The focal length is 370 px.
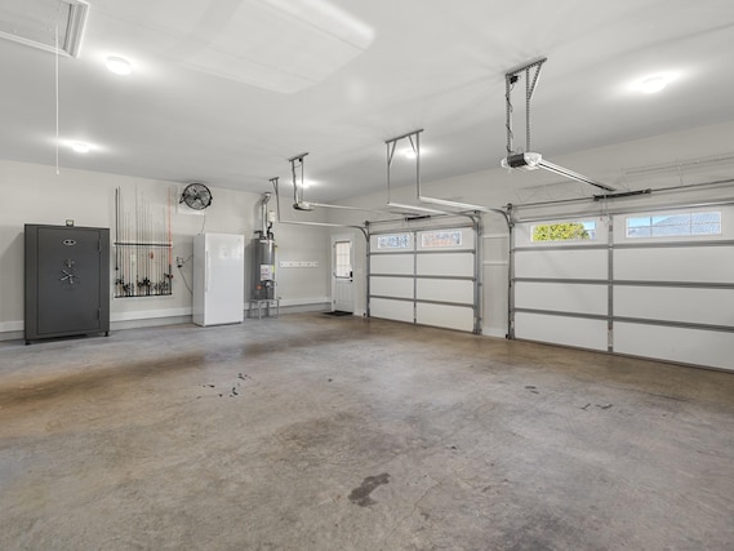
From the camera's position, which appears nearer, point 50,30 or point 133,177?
point 50,30

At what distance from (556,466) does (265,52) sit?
11.1 ft

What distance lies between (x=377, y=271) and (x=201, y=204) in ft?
12.8

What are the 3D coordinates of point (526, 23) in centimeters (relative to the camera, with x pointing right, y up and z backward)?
(106, 166, -246)

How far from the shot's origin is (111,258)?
6.60 meters

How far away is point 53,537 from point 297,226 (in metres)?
7.88

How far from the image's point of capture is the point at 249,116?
4.01m

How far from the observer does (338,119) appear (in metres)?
4.07

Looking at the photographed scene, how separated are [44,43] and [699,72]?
5.06 m

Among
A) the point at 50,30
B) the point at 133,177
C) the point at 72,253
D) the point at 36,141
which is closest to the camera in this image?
the point at 50,30

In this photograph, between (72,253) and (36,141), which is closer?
(36,141)

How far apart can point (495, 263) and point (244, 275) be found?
5.21 meters

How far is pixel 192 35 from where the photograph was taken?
100 inches

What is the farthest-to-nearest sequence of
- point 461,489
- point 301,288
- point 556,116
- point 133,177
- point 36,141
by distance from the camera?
point 301,288 → point 133,177 → point 36,141 → point 556,116 → point 461,489

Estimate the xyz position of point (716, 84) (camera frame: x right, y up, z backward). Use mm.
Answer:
(3111, 1700, -3299)

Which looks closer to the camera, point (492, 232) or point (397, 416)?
point (397, 416)

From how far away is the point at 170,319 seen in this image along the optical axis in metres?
7.40

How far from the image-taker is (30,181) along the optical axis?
5982 millimetres

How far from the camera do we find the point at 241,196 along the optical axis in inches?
321

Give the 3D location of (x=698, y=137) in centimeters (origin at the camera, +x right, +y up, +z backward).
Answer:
(389, 162, -435)

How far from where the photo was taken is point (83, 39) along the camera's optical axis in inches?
102

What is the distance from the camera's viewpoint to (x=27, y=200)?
5963 millimetres

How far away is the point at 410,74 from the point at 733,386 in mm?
4389
